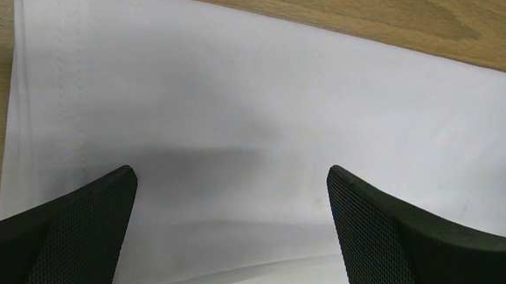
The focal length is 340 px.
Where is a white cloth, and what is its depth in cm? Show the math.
Location: (230, 107)
Edge pixels: (233, 281), (287, 22)
Size in the image = √((287 − 233)² + (281 − 22)²) = 265 px
Physical size ≈ 13.9 cm
Depth = focal length × physical size / size in the image = 340 × 13.9 / 265 = 17.8 cm
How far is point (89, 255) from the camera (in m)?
0.107
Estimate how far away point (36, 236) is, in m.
0.080
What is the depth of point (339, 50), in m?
0.181
